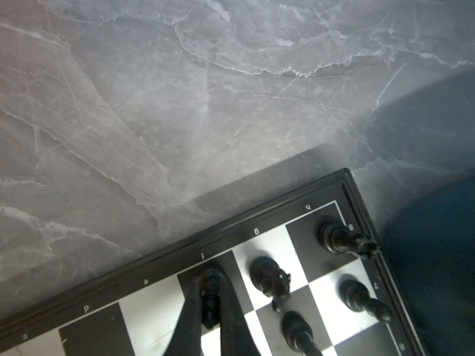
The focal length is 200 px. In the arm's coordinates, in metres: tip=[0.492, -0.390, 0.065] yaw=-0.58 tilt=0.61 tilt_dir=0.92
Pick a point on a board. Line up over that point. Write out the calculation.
Board: at (116, 315)
Going straight down, the gripper lands at: (208, 272)
Gap right in the picture ≈ -0.053 m
Gap up in the picture ≈ -0.021 m
Picture right, in the arm's axes = (cos(yaw), sin(yaw)) = (cos(-0.58), sin(-0.58)) = (0.836, -0.548)
Picture up, in the arm's axes = (-sin(yaw), cos(yaw)) = (0.548, 0.836)
Move = gap right * picture right + gap up * picture up = -0.053 * (0.836, -0.548) + (-0.021) * (0.548, 0.836) = (-0.056, 0.011) m
New position = tip + move = (0.492, -0.390) + (-0.056, 0.011) = (0.436, -0.379) m
Length of the move = sqrt((-0.056)^2 + 0.011^2) = 0.057 m
Already lined up (within 0.02 m)? 0.057 >= 0.02, so no
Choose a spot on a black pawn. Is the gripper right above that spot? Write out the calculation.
Black pawn: at (356, 297)
Going straight down, the gripper lands at: (208, 272)
Gap right in the picture ≈ 0.083 m
Gap up in the picture ≈ -0.011 m
Picture right, in the arm's axes = (cos(yaw), sin(yaw)) = (cos(-0.58), sin(-0.58)) = (0.836, -0.548)
Picture up, in the arm's axes = (-sin(yaw), cos(yaw)) = (0.548, 0.836)
Move = gap right * picture right + gap up * picture up = 0.083 * (0.836, -0.548) + (-0.011) * (0.548, 0.836) = (0.063, -0.055) m
New position = tip + move = (0.492, -0.390) + (0.063, -0.055) = (0.555, -0.445) m
Length of the move = sqrt(0.063^2 + (-0.055)^2) = 0.084 m
Lined up (within 0.02 m)? 0.084 >= 0.02, so no
